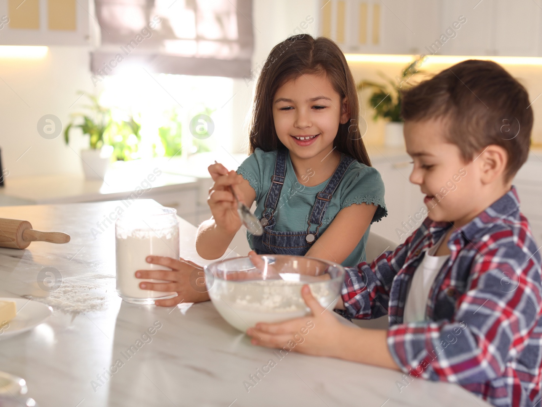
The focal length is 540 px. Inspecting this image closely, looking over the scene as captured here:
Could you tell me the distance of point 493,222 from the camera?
2.72 ft

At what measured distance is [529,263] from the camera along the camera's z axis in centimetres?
77

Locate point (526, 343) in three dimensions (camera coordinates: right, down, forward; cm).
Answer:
(39, 21, 82)

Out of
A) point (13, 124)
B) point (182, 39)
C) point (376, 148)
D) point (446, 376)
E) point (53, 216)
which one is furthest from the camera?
point (376, 148)

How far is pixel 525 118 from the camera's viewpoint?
851mm

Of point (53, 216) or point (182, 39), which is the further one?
point (182, 39)

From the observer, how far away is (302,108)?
4.42ft

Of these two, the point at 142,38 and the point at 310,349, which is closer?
the point at 310,349

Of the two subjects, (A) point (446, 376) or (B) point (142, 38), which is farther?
(B) point (142, 38)

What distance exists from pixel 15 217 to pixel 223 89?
2542 millimetres

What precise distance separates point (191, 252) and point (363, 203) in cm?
44

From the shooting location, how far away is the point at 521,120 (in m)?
0.85

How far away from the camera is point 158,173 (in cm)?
320

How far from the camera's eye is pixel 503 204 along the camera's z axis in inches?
33.5

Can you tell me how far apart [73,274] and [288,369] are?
59cm

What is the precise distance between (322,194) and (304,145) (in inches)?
5.7

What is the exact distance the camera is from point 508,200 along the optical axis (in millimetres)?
858

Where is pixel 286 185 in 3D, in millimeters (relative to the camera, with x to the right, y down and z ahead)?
(44, -49, 1481)

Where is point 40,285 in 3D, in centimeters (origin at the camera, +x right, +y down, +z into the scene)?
(-45, 16, 106)

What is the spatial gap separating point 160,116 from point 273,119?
7.20ft

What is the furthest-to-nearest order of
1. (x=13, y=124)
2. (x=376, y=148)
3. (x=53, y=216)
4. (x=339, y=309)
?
(x=376, y=148) → (x=13, y=124) → (x=53, y=216) → (x=339, y=309)

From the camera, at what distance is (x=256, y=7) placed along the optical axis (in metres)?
3.94

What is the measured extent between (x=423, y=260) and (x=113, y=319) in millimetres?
543
